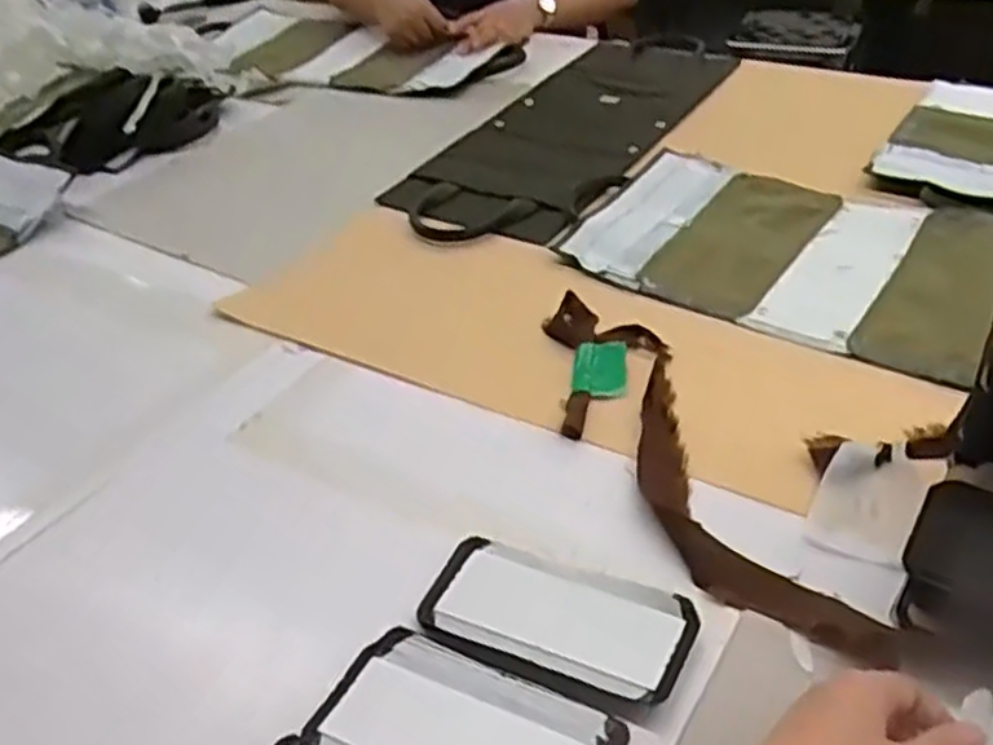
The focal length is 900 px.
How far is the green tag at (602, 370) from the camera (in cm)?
75.2
